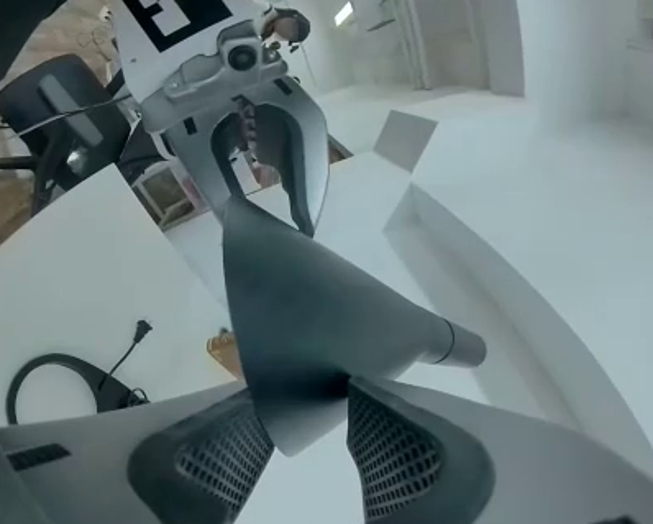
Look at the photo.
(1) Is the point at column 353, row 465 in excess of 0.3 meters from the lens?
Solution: yes
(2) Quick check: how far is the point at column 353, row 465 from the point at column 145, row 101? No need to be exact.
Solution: approximately 63 centimeters
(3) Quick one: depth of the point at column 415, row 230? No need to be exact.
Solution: approximately 91 centimeters
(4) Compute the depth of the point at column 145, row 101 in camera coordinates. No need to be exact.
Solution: approximately 12 centimeters
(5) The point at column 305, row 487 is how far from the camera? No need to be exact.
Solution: approximately 41 centimeters
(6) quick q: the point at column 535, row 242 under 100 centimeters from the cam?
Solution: yes
